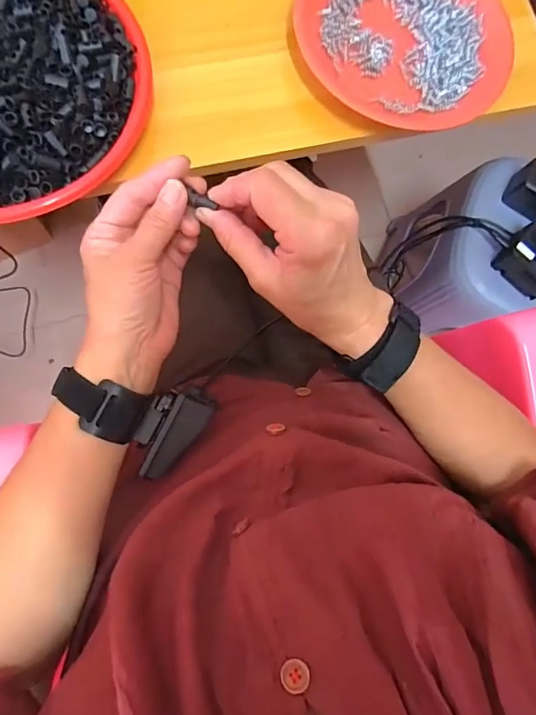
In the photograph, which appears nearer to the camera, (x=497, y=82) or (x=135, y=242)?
(x=135, y=242)

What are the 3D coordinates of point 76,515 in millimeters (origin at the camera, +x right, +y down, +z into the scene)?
(-116, 96, 262)

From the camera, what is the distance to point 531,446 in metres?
0.306

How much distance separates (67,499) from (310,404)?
17.7cm

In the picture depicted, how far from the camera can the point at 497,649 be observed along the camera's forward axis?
0.182 meters

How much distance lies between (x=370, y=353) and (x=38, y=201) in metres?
0.261

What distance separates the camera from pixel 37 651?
0.791 ft

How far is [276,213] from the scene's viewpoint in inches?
9.38

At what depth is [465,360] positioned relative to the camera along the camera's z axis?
1.354ft

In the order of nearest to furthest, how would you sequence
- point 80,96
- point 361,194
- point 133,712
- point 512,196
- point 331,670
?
point 133,712
point 331,670
point 80,96
point 512,196
point 361,194

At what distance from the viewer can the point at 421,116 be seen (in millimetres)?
388

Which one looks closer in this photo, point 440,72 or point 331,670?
point 331,670

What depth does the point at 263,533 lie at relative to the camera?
0.231 m

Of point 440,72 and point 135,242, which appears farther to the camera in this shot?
point 440,72

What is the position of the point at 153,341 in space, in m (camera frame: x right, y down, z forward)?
(-0.075, -0.011, 0.282)

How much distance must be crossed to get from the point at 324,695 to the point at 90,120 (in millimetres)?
382

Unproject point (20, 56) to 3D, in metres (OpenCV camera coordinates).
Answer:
(-0.180, -0.219, 0.312)

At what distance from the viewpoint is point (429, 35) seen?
404 mm

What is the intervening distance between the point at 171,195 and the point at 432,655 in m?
0.269

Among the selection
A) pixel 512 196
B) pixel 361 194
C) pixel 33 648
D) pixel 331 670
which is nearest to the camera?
pixel 331 670

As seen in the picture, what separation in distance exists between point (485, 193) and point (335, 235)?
0.524 metres

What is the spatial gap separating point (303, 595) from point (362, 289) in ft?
0.581

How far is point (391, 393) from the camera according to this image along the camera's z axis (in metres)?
0.317
